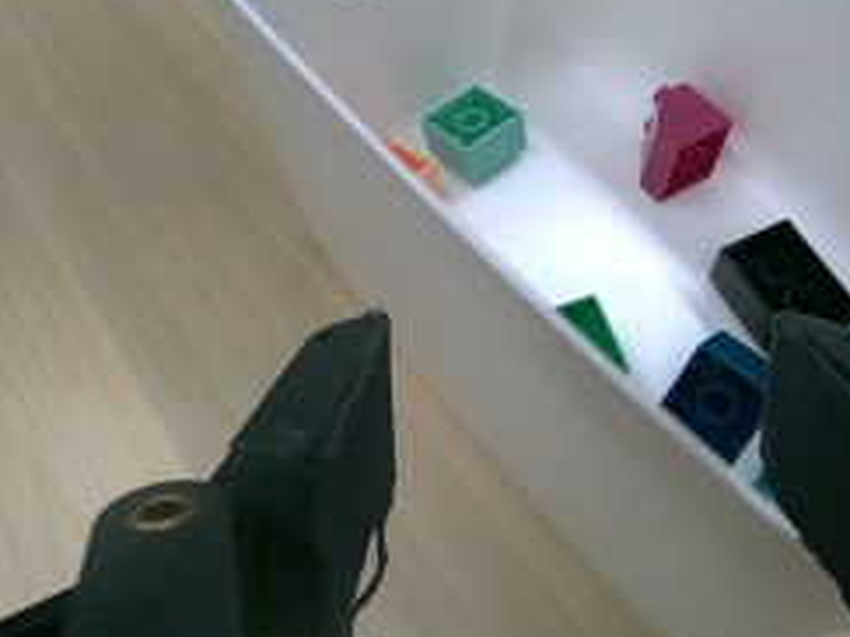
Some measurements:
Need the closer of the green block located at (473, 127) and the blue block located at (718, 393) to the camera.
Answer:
The blue block is closest.
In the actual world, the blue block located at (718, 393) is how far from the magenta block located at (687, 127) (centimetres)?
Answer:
11.1 cm or so.
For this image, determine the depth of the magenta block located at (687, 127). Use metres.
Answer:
Its depth is about 0.304 m.
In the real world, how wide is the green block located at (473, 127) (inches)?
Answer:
The green block located at (473, 127): about 1.5 in.
